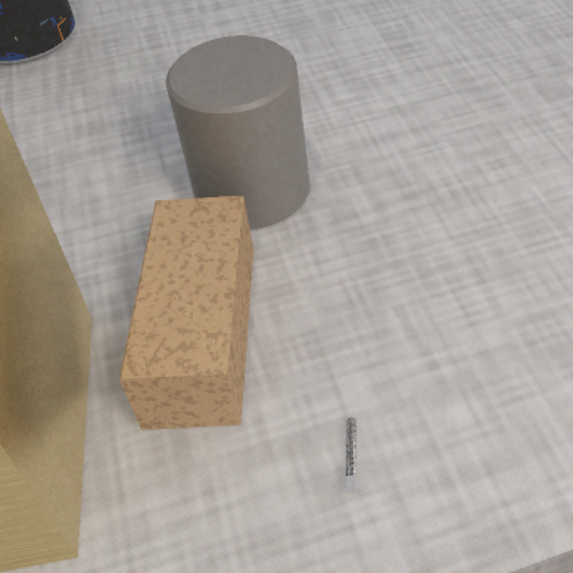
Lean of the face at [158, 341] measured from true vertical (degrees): 90
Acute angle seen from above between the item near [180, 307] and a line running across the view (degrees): 89
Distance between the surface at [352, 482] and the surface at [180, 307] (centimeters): 7.2
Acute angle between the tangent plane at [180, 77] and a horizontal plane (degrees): 0
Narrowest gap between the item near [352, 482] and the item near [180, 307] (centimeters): 3.2
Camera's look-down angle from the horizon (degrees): 49
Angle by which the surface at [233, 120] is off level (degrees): 89
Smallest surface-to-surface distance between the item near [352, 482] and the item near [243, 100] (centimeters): 8.8
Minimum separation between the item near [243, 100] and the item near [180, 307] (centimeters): 1.0
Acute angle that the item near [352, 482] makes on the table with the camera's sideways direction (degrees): 86
